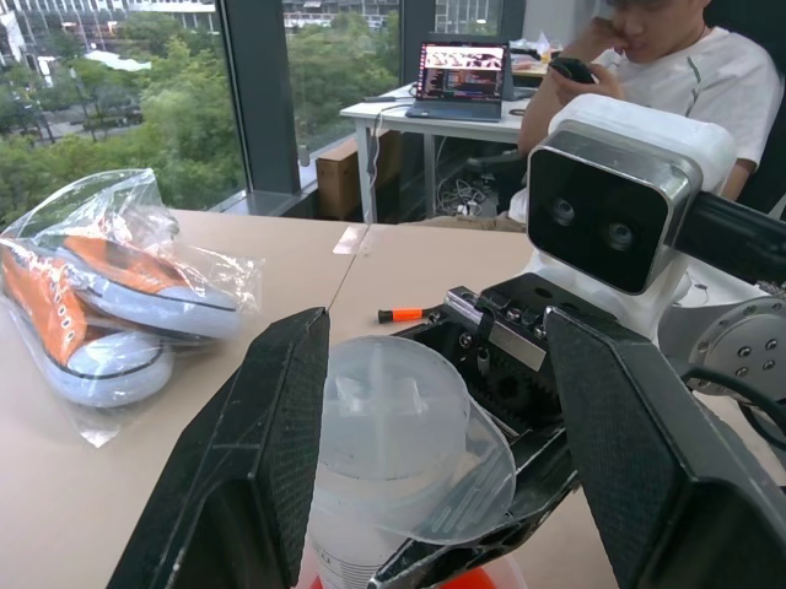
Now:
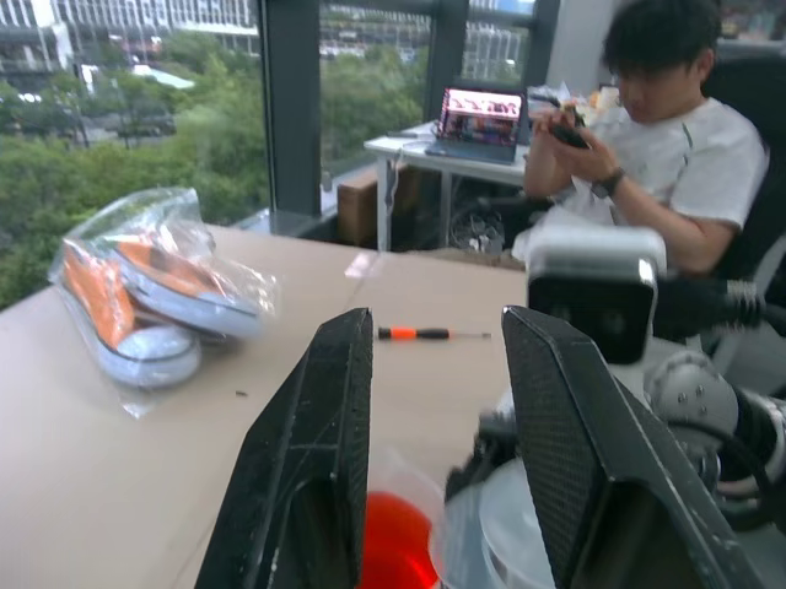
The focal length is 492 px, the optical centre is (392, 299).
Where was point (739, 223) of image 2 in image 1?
[755, 161]
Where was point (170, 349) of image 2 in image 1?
[132, 359]
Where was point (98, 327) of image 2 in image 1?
[45, 340]
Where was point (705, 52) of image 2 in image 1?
out of view
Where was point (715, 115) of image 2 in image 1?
[723, 45]
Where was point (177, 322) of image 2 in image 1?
[139, 326]
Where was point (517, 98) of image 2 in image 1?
[499, 50]
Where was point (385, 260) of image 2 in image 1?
[375, 233]
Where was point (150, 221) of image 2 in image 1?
[99, 209]
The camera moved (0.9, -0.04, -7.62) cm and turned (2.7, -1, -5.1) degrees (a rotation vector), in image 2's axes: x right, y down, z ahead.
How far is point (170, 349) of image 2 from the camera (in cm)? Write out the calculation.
In image 1: (132, 359)
Lens distortion: small
Corrected for the turn = (132, 359) rotated by (-2.7, 1, 5.1) degrees = (136, 359)
Parallax in x = 136 − 170 = -34 px
Pixels from centre = 136 − 392 = -256 px
Depth = (focal length × move right − pixels from centre × move ahead) ÷ parallax = (492 × 0.9 − (-256) × (-7.62)) ÷ (-34) = (442.8 − 1950.72) ÷ (-34) = -1507.92 ÷ (-34) = 44.4 cm
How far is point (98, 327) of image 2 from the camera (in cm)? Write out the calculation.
In image 1: (45, 340)
Lens distortion: small
Corrected for the turn = (45, 340) rotated by (-2.7, 1, 5.1) degrees = (53, 332)
Parallax in x = 53 − 98 = -45 px
Pixels from centre = 53 − 392 = -339 px
Depth = (focal length × move right − pixels from centre × move ahead) ÷ parallax = (492 × 0.9 − (-339) × (-7.62)) ÷ (-45) = (442.8 − 2583.18) ÷ (-45) = -2140.38 ÷ (-45) = 47.6 cm
